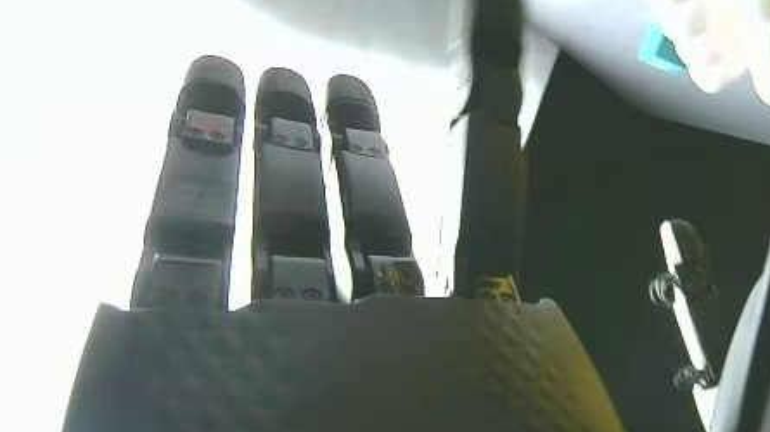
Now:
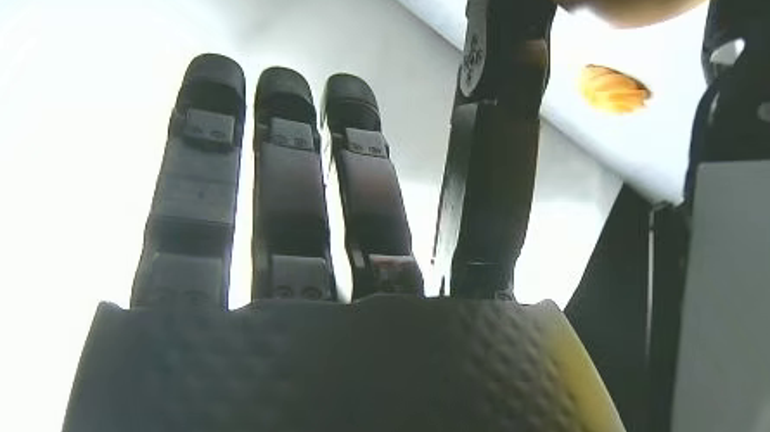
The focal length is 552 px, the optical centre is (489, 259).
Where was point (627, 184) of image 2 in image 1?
[561, 48]
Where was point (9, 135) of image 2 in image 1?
out of view
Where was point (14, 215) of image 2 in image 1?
out of view
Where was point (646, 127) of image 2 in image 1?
out of view
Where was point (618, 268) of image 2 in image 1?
[564, 138]
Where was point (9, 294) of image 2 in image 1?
out of view
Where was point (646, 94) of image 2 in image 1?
out of view
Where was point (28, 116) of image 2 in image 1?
out of view
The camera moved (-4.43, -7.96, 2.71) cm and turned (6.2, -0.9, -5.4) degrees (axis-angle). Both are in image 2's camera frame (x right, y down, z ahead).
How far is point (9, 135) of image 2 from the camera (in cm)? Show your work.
Match in image 1: out of view, so can't triangulate
Estimated depth ≈ 22.8 cm
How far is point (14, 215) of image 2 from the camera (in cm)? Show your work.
Match in image 1: out of view, so can't triangulate
Estimated depth ≈ 23.8 cm
